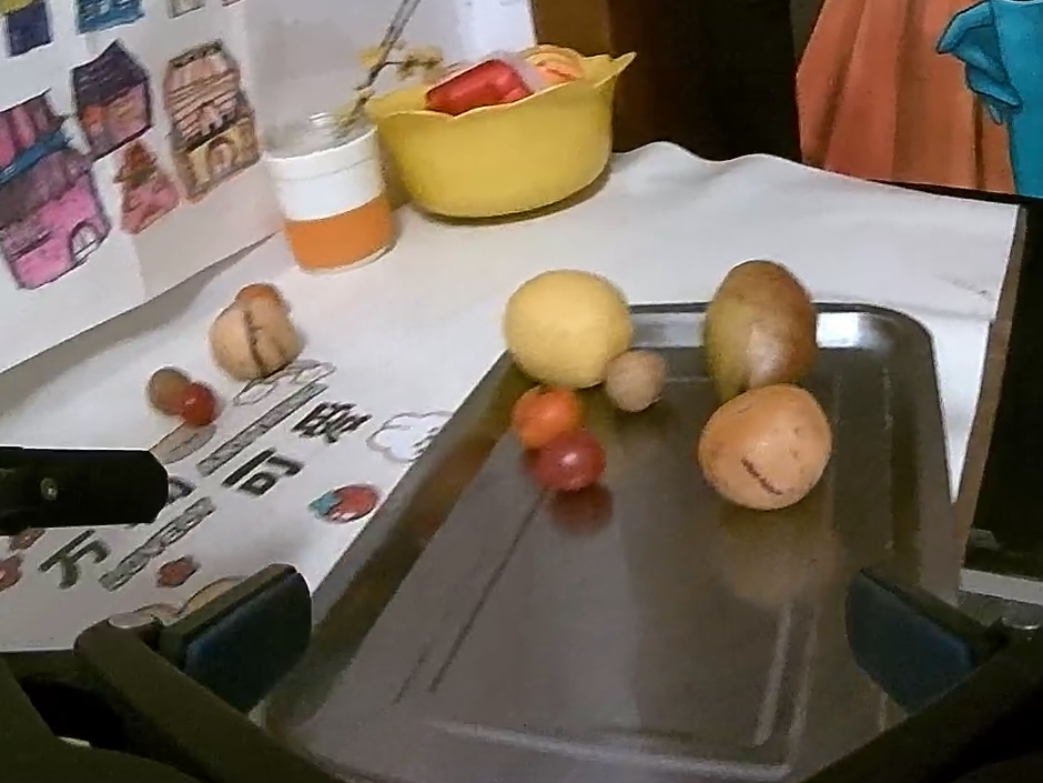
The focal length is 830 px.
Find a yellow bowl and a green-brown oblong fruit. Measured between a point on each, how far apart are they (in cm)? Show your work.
Yellow bowl: at (522, 156), depth ≈ 57.6 cm
Green-brown oblong fruit: at (762, 311), depth ≈ 33.8 cm
Difference across the image ≈ 17.3 cm
Depth difference = 57.6 - 33.8 = 23.8 cm
Straight-line distance = √(difference across the image² + depth difference²) = √(17.3² + 23.8²) = 29.4 cm
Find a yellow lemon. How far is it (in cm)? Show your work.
Location: (565, 325)
Edges: (504, 329), (631, 329)
Size in the image = 631 - 504 = 127 px
Actual size ≈ 5.9 cm
Distance from the camera = focal length × actual size / size in the image = 830 × 5.9 / 127 = 38.6 cm
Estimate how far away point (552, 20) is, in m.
0.708
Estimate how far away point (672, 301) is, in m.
0.467
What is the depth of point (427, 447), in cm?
34.6
